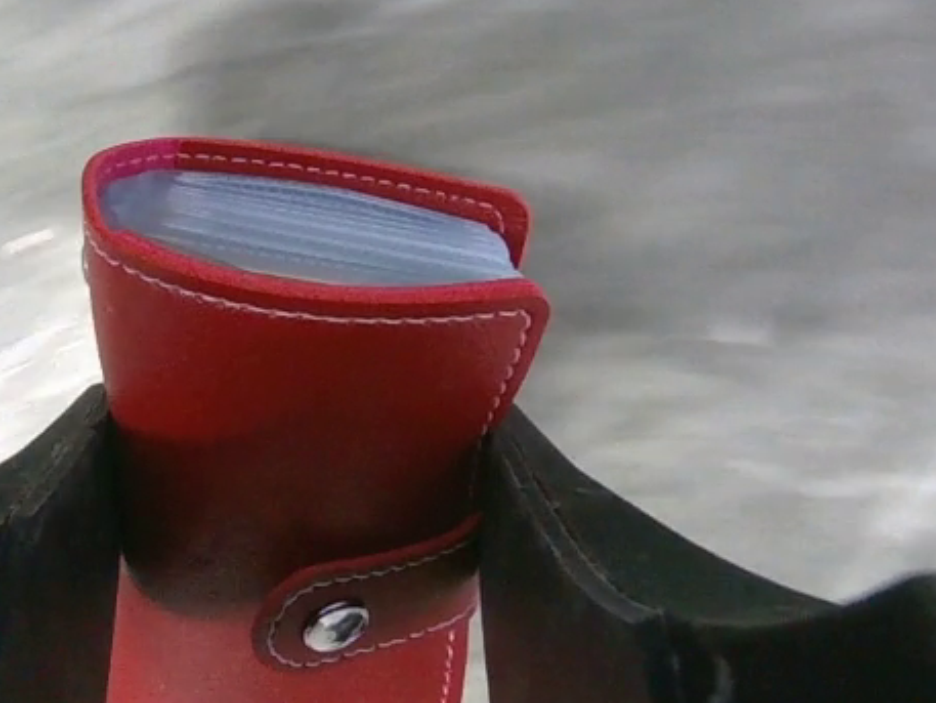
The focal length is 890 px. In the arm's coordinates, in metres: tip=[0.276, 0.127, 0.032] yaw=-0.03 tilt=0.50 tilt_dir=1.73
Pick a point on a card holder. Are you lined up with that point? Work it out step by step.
Card holder: at (320, 312)
Where the gripper would land: (311, 410)
Error right in the picture ≈ 0.006 m
Error up in the picture ≈ 0.029 m
Picture right, in the arm's axes = (cos(yaw), sin(yaw)) = (cos(-0.03), sin(-0.03)) = (1.000, -0.030)
Picture up, in the arm's axes = (-sin(yaw), cos(yaw)) = (0.030, 1.000)
Move = error right × picture right + error up × picture up = 0.006 × (1.000, -0.030) + 0.029 × (0.030, 1.000) = (0.007, 0.029) m
Goal = tip + move = (0.276, 0.127) + (0.007, 0.029) = (0.283, 0.156) m
Length of the move = √(0.007² + 0.029²) = 0.030 m
Lined up (within 0.02 m)? 0.030 ≥ 0.02, so no
